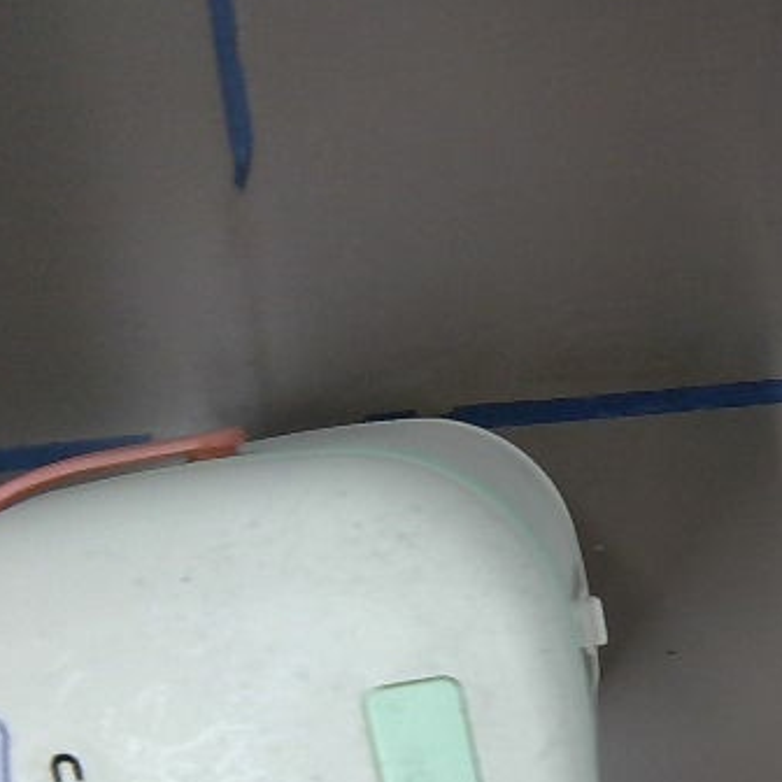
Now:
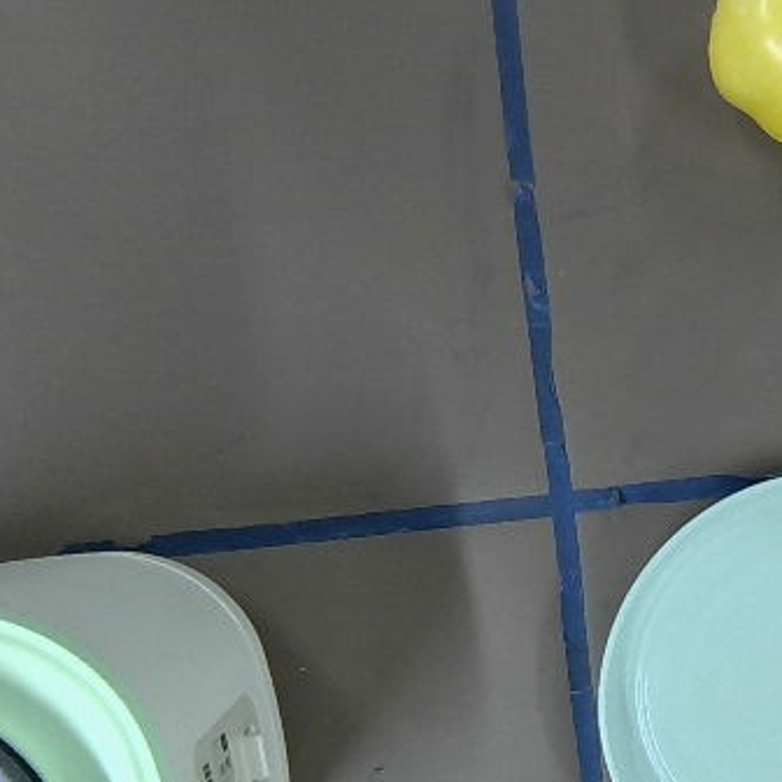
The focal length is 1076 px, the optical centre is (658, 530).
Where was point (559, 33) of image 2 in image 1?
out of view
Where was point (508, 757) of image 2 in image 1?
out of view
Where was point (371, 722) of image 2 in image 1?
[664, 606]
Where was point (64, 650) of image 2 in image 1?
[484, 491]
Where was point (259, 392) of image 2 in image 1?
[568, 260]
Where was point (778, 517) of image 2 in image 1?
out of view
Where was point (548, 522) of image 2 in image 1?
out of view
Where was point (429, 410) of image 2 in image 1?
[740, 282]
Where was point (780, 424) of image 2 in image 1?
out of view
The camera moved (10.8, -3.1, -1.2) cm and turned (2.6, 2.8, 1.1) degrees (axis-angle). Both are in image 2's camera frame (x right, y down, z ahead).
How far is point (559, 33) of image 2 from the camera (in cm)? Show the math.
In image 1: out of view, so can't triangulate
Depth by eye ≈ 44.1 cm
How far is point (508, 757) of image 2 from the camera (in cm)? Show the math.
In image 1: out of view, so can't triangulate
Depth by eye ≈ 48.6 cm
